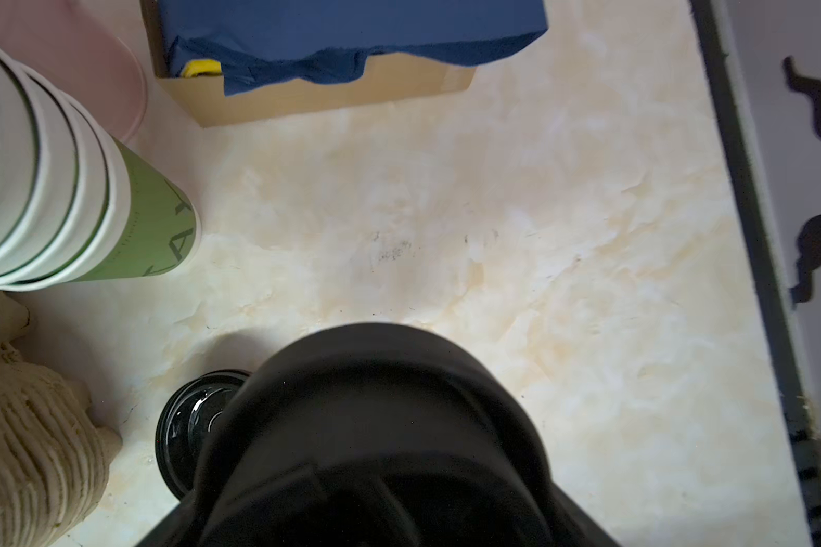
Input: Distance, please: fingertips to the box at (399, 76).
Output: about 237 millimeters
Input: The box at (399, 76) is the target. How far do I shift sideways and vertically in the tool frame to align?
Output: right 14 millimeters, up 108 millimeters
